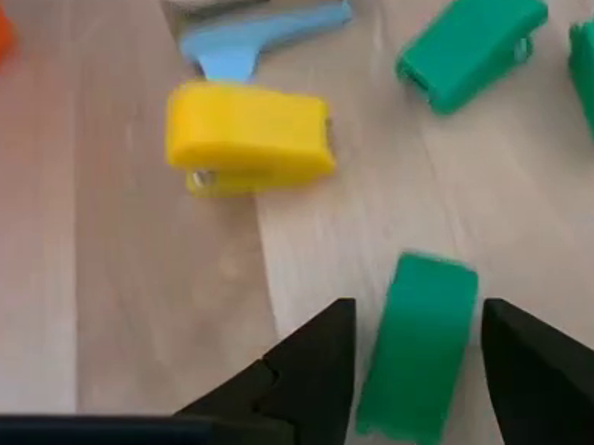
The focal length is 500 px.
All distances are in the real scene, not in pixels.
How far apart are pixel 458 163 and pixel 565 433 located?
0.077 m

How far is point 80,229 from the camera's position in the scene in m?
0.139

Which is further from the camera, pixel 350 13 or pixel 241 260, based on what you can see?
pixel 350 13

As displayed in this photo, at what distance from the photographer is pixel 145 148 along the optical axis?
14.5cm

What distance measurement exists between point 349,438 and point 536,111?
0.096m

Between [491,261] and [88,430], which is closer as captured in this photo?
[88,430]

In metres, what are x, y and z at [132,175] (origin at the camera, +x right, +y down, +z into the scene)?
(-0.044, -0.013, 0.142)

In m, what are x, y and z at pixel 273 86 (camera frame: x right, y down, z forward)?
(-0.006, -0.039, 0.145)

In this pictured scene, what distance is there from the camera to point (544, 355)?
7.1cm

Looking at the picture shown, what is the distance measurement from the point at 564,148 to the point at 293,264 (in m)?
0.076

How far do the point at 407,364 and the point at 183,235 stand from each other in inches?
2.63

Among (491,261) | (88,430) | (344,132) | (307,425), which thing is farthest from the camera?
(344,132)

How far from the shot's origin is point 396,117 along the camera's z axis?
13.4 centimetres

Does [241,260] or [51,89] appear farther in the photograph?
[51,89]

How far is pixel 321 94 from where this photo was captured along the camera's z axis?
0.464 ft

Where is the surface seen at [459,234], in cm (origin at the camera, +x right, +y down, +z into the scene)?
(4.0, 0.3, 11.8)

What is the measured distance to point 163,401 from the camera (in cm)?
11.8

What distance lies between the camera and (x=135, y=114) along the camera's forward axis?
150 mm

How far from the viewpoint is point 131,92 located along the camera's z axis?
15.3 centimetres

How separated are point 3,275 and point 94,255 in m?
0.024

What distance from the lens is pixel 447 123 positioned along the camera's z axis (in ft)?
0.428

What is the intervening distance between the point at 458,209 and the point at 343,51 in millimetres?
59

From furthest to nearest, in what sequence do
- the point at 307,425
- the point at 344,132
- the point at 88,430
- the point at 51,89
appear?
the point at 51,89 → the point at 344,132 → the point at 307,425 → the point at 88,430
